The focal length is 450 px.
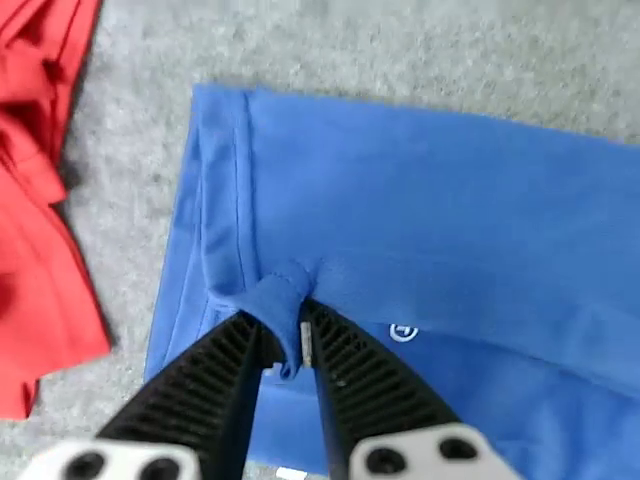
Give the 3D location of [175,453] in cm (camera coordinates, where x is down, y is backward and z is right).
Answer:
(3.5, -7.2, -2.1)

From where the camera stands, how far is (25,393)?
0.670 ft

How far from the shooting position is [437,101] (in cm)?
17.5

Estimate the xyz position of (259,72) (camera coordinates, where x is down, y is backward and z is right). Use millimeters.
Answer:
(-60, -168, -18)

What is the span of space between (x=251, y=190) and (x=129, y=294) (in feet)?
0.249

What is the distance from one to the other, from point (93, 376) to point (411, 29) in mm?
197

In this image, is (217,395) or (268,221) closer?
(217,395)

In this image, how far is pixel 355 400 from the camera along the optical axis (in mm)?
89

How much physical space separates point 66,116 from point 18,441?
0.519 feet

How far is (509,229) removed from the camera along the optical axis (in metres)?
0.166

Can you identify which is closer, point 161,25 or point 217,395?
point 217,395

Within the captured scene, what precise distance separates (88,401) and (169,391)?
14.7 cm

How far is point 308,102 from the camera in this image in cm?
16.4

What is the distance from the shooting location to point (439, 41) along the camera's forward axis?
0.168 meters

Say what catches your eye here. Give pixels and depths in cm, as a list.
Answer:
- blue shirt (420, 221): 16.5 cm

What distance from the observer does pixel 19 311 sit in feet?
0.623

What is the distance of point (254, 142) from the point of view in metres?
0.162
